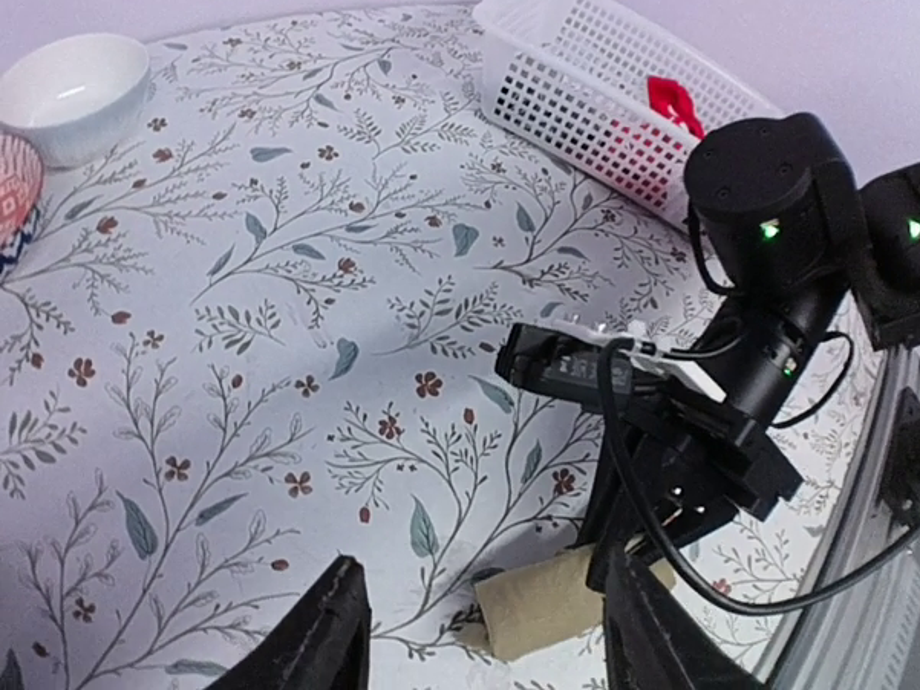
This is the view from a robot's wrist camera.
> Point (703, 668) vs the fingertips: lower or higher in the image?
Point (703, 668) is lower in the image.
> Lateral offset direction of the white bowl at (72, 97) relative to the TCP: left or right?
left
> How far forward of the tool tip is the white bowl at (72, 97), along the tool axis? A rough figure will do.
26 cm in the pointing direction.
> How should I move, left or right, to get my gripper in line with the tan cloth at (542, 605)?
I'd say right.
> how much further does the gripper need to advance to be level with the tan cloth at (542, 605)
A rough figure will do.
Around 7 cm to go.
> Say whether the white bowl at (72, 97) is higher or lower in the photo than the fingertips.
In the photo, the white bowl at (72, 97) appears higher than the fingertips.
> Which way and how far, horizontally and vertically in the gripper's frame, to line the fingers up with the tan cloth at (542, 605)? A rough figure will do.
Shift 3 cm to the right and 12 cm down.
